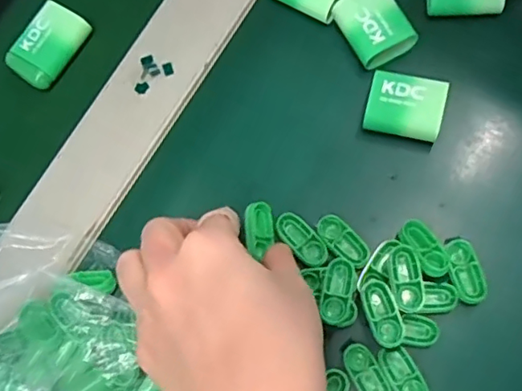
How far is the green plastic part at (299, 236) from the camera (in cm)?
29.4
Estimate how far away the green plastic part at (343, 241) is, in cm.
29.3
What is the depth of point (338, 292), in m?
0.28
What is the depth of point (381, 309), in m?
0.27
